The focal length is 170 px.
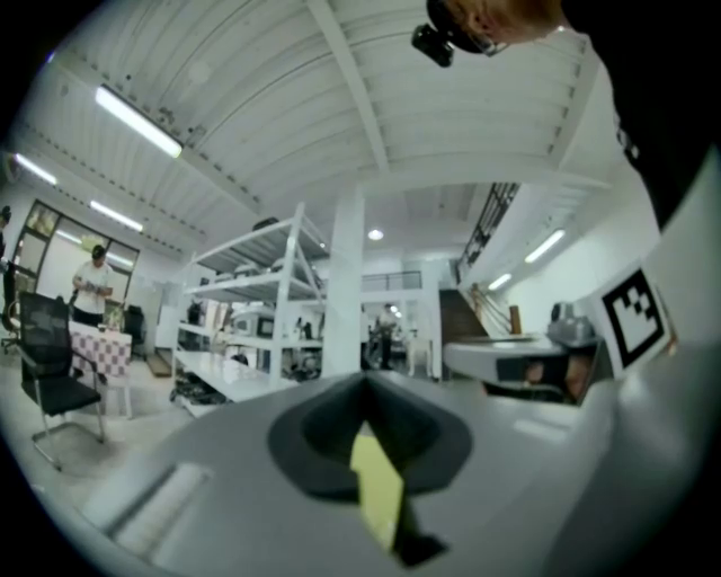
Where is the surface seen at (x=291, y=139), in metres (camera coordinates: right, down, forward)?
(-0.693, -1.474, 1.299)

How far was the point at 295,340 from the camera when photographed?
1.049 meters

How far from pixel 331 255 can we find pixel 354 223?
361mm

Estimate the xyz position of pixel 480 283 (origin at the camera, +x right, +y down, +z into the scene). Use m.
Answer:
(3.781, -0.118, 4.733)

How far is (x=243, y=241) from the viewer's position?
1.299 metres

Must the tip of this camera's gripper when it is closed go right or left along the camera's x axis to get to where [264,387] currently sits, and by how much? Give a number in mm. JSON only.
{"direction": "left", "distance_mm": 788}

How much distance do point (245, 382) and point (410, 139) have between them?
2.675 m

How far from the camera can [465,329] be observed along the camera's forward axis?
12.082 feet

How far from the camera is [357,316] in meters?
1.393

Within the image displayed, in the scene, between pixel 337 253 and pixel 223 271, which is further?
pixel 223 271

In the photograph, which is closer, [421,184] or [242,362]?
[421,184]

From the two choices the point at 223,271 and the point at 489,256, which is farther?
the point at 489,256

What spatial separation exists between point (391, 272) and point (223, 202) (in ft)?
20.634

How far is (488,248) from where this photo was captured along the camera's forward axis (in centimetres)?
322.8

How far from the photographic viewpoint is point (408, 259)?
7.278 meters

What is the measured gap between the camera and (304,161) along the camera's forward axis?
158.6 centimetres

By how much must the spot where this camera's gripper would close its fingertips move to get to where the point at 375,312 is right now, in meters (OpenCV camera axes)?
(0.608, 1.021, 6.921)

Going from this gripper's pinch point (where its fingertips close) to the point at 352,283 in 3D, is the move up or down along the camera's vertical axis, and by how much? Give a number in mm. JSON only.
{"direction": "up", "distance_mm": 83}

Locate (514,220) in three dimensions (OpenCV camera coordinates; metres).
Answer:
(2.452, -1.072, 2.065)

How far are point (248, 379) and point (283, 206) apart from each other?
2.270m

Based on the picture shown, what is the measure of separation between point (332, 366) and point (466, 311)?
4.509m

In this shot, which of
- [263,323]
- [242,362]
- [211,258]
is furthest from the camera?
[242,362]

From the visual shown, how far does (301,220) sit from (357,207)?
0.698m

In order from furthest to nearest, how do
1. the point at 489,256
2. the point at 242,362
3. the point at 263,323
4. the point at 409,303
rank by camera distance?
1. the point at 409,303
2. the point at 489,256
3. the point at 242,362
4. the point at 263,323

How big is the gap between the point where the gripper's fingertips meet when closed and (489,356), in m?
0.087

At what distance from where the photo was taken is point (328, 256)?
5.286ft

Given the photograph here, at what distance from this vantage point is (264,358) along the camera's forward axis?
284.3 centimetres
